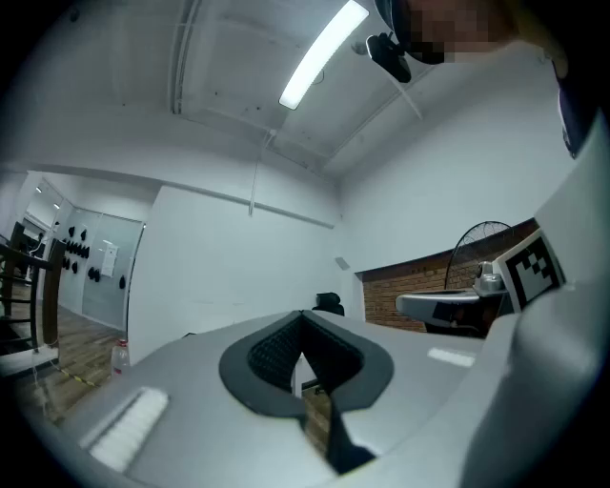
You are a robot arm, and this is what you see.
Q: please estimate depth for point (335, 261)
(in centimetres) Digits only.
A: 199.7
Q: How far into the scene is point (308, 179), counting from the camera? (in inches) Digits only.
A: 85.2
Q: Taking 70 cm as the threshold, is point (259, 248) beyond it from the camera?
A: yes
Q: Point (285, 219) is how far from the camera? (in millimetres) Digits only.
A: 1773
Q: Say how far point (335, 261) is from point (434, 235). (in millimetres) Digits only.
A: 1257
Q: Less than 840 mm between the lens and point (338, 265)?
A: no
